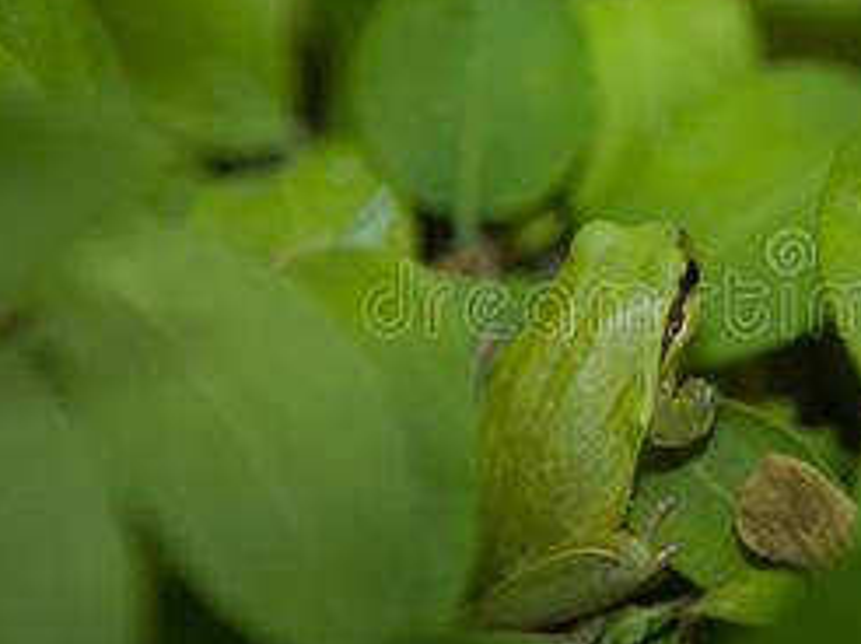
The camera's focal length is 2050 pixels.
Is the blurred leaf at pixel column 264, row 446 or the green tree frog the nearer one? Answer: The blurred leaf
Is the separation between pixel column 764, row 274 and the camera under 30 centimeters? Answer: Yes
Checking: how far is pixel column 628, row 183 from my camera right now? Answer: 21.5 centimeters
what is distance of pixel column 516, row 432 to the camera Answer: 19.2 centimeters
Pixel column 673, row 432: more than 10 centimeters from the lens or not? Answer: Yes
